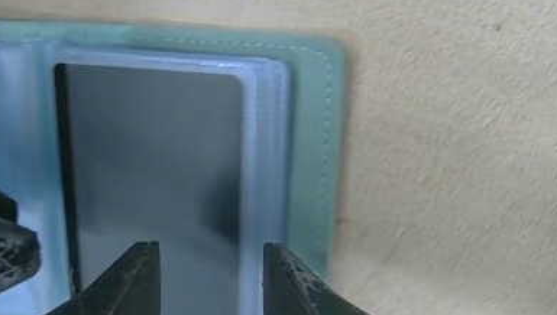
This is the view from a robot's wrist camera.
**How far from the camera would you say the spot at [373, 302] is? Report lengths in centimeters.**
17.9 cm

**depth from camera for the spot at [184, 64]
Report lengths in centimeters.**
15.9 cm

**Depth to the spot at [468, 94], please. Report lengths in centimeters.**
15.5 cm

**Determine the distance from the spot at [468, 94] to the spot at [485, 9]. Report lengths in centimeters.**
2.0 cm

**what depth is the spot at [133, 205] at
Report lengths in centimeters.**
17.6 cm

